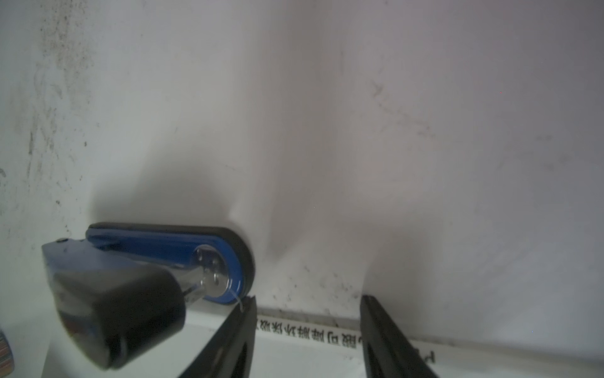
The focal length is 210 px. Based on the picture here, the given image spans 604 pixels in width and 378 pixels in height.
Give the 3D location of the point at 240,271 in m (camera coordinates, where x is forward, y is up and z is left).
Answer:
(0.110, -0.040, 0.032)

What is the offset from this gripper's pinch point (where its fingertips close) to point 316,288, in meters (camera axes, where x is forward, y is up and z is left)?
(0.007, 0.006, -0.007)

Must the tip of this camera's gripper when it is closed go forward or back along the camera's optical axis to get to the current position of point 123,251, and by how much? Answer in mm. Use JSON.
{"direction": "forward", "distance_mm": 50}

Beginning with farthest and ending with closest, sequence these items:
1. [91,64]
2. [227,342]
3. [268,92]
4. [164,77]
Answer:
[91,64] > [164,77] > [268,92] > [227,342]

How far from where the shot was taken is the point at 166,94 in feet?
0.408

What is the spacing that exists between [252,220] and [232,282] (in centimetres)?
3.3

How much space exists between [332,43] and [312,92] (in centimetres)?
1.9

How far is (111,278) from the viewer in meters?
0.082

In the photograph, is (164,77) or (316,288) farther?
(164,77)

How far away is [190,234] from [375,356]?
106 millimetres

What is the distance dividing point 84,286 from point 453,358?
14.2 centimetres

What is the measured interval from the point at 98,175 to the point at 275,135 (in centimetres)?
15.7

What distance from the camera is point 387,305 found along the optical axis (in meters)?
0.090

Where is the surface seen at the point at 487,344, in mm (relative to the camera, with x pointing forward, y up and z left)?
(78, -54, -69)

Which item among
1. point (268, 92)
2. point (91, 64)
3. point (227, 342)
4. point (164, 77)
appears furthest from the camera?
point (91, 64)

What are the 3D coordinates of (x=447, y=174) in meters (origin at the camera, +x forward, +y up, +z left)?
(0.076, 0.005, -0.053)

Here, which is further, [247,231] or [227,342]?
[247,231]

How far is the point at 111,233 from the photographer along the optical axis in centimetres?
14.8

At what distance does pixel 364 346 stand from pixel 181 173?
0.128m

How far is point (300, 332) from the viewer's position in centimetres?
10.8

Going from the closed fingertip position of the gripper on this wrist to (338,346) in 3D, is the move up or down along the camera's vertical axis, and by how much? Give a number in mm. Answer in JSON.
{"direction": "down", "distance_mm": 19}

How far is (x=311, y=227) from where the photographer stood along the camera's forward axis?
0.099 metres

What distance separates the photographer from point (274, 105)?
9.8cm

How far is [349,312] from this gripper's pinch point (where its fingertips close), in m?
0.022

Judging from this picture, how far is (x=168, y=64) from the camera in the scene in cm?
12.1

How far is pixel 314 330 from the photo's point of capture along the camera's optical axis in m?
0.105

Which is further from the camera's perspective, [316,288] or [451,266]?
[316,288]
